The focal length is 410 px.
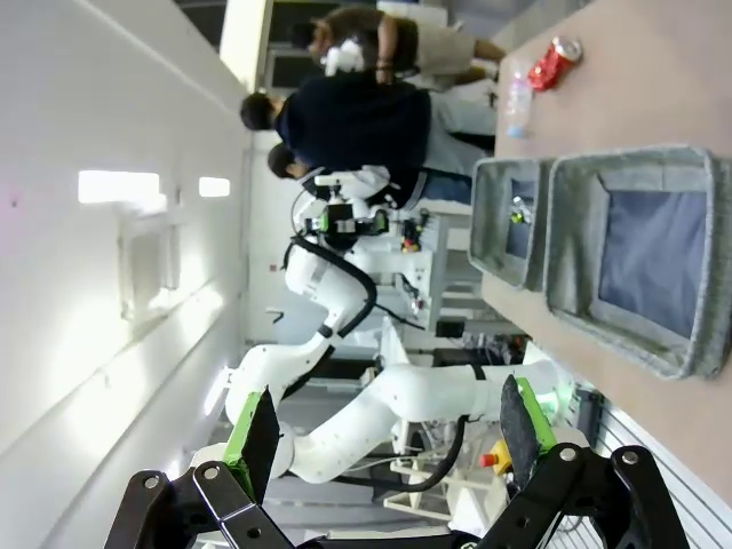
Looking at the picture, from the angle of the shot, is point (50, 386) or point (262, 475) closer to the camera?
point (262, 475)

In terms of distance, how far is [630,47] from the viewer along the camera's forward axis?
1.406ft

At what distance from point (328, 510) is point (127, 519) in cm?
389.4

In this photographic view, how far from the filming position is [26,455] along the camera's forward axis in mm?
1371

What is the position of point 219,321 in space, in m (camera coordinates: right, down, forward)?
(-1.694, 0.433, 4.682)

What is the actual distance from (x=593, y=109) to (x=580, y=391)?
20.53 inches

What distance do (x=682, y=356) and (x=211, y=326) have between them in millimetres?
4518

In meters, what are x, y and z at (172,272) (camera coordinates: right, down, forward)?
(-1.595, -0.098, 3.237)

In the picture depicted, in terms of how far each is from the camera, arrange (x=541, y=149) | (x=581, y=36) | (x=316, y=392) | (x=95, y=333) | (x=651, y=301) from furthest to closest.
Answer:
(x=316, y=392), (x=95, y=333), (x=541, y=149), (x=581, y=36), (x=651, y=301)

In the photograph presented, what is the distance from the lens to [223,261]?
485.6 centimetres

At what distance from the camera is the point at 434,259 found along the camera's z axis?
6.649 ft

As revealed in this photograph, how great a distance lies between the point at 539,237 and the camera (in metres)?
0.615

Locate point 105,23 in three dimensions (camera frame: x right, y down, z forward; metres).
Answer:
(-1.523, -1.536, 1.778)

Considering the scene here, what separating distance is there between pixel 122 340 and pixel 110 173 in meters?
1.079

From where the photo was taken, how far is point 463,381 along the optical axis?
2.805 ft

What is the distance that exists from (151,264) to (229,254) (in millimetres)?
2253

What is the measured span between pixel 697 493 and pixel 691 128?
1.631ft

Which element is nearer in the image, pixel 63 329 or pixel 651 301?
pixel 651 301

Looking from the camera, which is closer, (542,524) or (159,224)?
(542,524)

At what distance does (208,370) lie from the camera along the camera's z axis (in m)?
4.301

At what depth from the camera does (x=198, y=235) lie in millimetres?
3967

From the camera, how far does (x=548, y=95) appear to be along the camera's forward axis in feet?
2.247

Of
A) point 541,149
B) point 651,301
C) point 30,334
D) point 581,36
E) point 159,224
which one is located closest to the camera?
point 651,301
